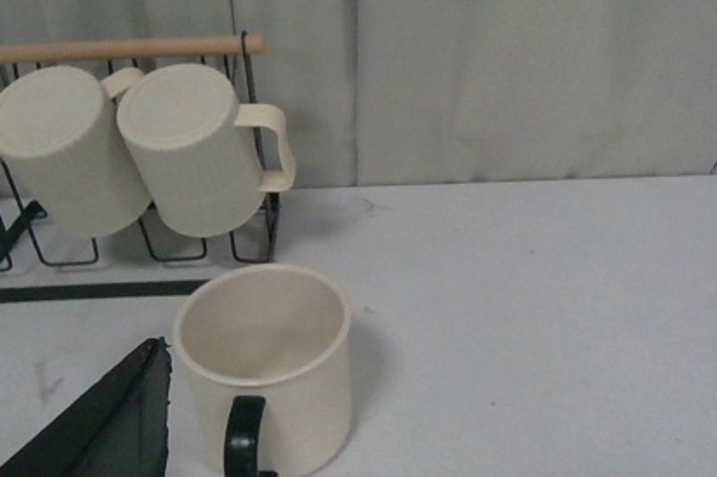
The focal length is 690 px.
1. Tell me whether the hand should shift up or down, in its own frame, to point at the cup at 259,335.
down
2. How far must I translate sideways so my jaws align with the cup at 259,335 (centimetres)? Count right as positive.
-7.6
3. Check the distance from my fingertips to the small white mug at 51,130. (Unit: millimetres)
387
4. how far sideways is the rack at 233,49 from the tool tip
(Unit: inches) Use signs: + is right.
-4.1
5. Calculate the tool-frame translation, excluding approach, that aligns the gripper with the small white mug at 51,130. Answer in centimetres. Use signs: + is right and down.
(-20.4, 11.3)
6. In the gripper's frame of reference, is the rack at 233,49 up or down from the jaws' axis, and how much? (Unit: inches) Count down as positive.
3.5
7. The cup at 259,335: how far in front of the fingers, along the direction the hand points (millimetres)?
250
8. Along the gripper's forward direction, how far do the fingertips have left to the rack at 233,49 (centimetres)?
39.3
